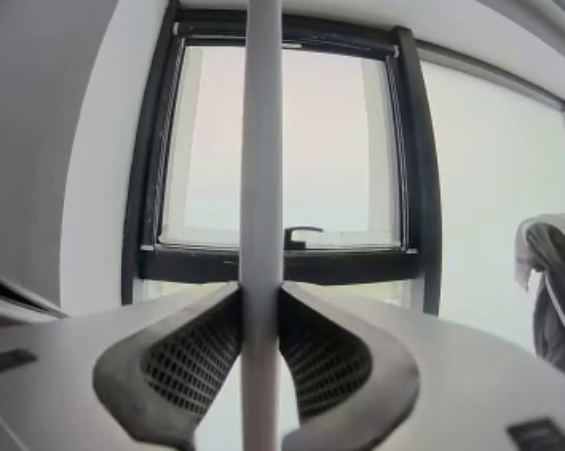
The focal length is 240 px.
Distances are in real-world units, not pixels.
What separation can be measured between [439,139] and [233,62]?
32.78 inches

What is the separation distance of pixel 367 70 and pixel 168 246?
0.934 metres

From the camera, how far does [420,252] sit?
2.392 feet

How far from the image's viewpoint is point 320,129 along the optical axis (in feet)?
2.503

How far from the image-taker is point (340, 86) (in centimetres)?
76.6

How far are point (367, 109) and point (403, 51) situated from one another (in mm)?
269

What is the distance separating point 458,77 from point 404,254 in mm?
853

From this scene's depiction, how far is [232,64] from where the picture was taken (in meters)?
0.714

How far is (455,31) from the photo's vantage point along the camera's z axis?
2.165ft

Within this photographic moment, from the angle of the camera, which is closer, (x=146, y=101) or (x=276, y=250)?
(x=276, y=250)

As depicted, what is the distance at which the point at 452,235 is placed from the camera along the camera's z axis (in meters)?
0.811

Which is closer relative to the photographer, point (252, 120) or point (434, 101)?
point (252, 120)

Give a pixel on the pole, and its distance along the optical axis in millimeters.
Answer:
(262, 134), 98 millimeters

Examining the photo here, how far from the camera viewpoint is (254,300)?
4.22 inches

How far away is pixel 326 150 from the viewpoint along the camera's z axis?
768mm

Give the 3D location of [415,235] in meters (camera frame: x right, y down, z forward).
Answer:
(0.426, 0.043, 0.738)

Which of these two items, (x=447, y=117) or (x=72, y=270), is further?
(x=447, y=117)

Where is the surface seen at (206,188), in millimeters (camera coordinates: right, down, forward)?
(-239, -111, 728)
